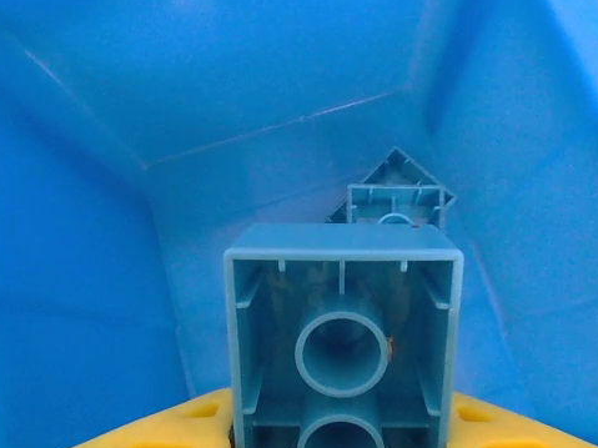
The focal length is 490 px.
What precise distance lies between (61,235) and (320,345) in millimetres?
93

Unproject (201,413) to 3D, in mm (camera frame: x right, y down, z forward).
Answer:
(-16, 31, 80)

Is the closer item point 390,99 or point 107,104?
point 107,104

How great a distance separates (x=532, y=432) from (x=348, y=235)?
0.130ft

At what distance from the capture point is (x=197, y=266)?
0.683 ft

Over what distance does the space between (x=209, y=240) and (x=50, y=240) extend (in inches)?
3.27

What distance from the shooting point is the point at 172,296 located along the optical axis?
20.5 cm

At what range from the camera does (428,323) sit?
0.239 ft

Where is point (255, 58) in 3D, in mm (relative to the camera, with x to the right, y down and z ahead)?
(-15, -57, 171)

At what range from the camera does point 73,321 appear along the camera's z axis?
0.130 metres

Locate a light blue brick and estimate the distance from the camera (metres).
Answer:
(343,372), 0.074 metres

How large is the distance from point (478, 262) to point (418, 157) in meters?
0.051

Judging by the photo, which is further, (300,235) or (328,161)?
(328,161)

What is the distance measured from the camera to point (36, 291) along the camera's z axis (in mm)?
119

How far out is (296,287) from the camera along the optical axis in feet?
0.264

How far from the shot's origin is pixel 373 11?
0.163m

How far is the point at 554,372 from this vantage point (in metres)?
0.154

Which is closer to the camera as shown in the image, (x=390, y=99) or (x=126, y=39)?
(x=126, y=39)
